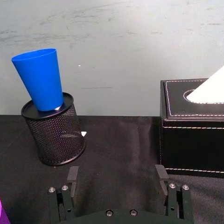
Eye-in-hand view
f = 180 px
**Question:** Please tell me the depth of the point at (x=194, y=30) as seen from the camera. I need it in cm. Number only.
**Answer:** 53.0

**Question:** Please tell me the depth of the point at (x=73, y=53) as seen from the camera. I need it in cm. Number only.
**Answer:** 64.2

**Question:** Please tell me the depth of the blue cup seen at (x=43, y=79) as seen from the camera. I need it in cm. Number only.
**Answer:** 24.6

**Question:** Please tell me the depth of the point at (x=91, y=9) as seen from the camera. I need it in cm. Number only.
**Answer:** 55.6

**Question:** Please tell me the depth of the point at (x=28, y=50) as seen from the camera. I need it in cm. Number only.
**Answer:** 67.6

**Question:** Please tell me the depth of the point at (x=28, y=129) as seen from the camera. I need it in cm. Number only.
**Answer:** 41.2

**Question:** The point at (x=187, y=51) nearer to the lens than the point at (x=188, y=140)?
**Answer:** No

